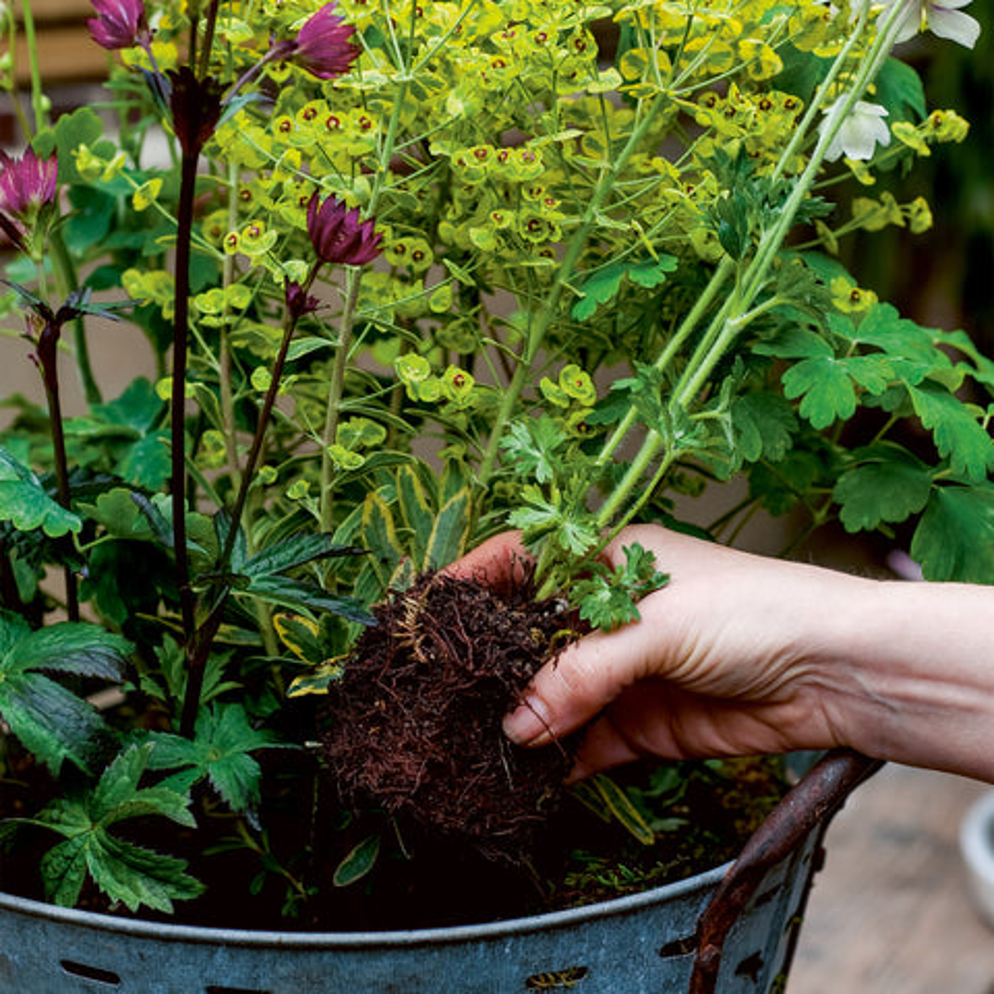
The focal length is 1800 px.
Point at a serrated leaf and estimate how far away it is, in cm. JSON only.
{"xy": [305, 597], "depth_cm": 64.4}
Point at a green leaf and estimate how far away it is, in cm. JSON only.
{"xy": [114, 852], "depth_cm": 64.8}
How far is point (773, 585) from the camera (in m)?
0.689
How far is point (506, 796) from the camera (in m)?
0.666
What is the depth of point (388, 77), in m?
0.656
